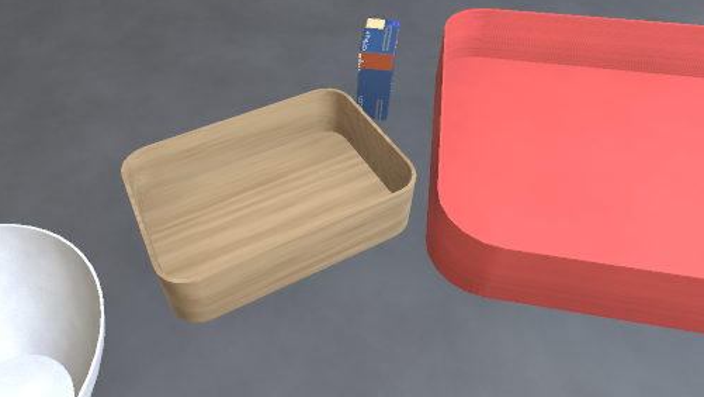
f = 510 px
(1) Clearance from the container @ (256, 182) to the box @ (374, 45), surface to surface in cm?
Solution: approx. 2.3 cm
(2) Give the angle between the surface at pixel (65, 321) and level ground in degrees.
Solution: approx. 60°
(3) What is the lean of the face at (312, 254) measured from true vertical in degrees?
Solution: approx. 0°
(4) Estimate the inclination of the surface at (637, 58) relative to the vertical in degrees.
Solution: approx. 0°
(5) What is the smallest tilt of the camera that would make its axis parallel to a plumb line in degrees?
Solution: approx. 41°
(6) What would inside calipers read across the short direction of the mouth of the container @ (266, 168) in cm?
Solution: approx. 10.3 cm
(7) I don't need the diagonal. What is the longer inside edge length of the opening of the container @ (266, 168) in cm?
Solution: approx. 15.1 cm
